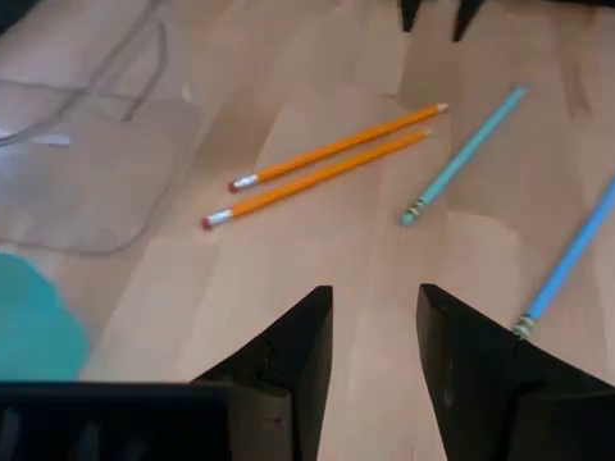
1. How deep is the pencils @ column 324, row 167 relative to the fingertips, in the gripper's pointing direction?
Approx. 20.5 centimetres.
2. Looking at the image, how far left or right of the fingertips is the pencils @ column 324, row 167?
Left 2.2 centimetres.
